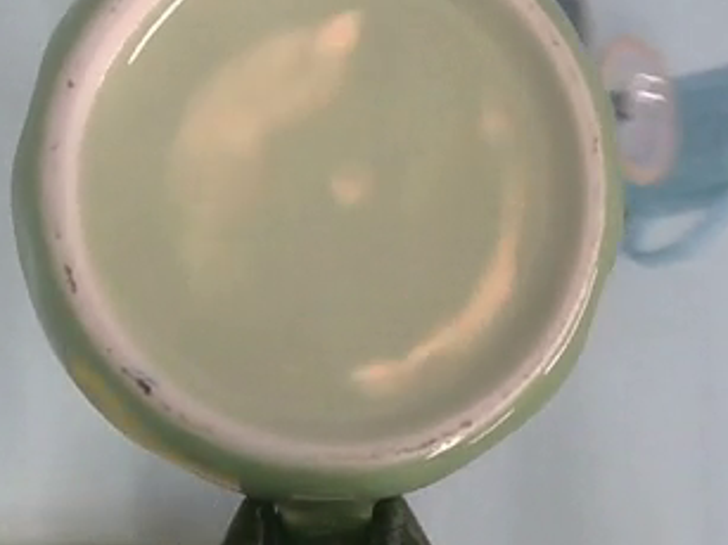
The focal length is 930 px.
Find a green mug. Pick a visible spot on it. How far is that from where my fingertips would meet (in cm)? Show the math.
Where the fingertips would meet: at (328, 510), depth ≈ 14.9 cm
Green mug: at (318, 193), depth ≈ 11.1 cm
Ahead = object depth - fingertip depth = 11.1 - 14.9 = -3.8 cm
Right of the fingertips ≈ -0.1 cm
Down from the fingertips ≈ -4.2 cm
Distance = √(ahead² + right² + down²) = √((-3.8)² + (-0.1)² + (-4.2)²) = 5.7 cm
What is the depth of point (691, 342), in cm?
62.2
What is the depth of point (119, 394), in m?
0.11
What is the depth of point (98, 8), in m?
0.11
